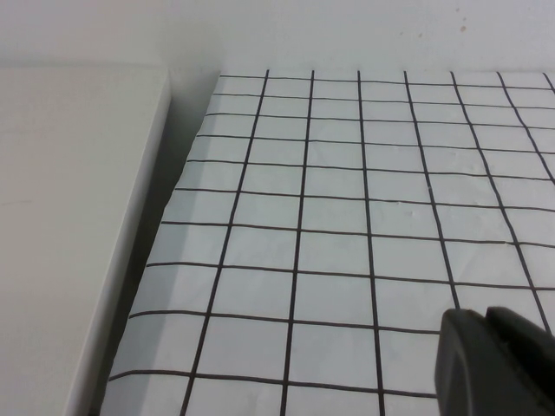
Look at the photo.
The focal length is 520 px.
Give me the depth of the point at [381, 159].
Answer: It's about 43.7 centimeters away.
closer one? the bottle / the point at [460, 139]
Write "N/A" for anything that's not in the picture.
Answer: N/A
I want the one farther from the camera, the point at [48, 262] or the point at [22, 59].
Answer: The point at [22, 59] is the farther one.
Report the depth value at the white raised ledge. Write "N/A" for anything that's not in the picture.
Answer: Roughly 37.6 centimeters from the viewpoint.
